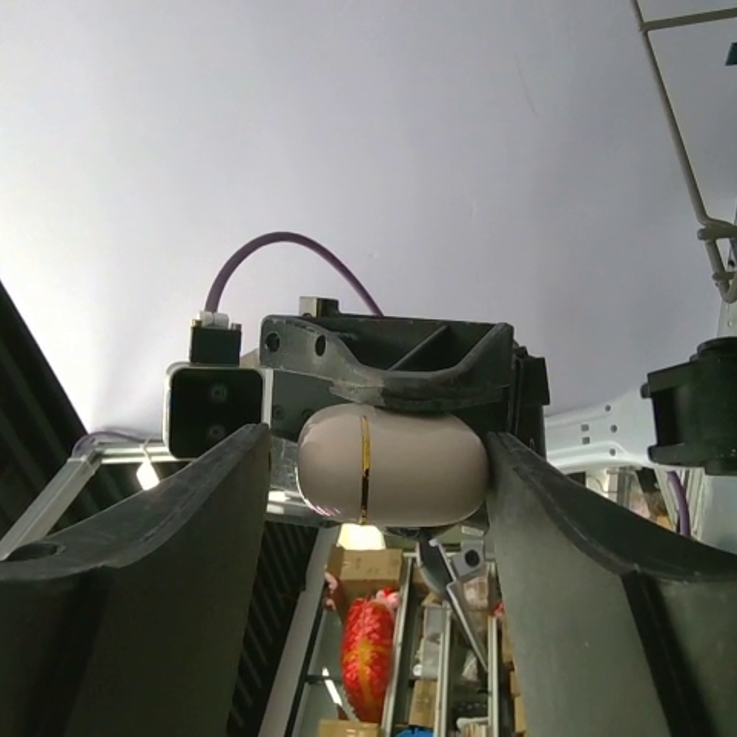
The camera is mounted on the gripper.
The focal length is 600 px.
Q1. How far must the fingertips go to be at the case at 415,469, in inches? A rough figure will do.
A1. 1in in a straight line.

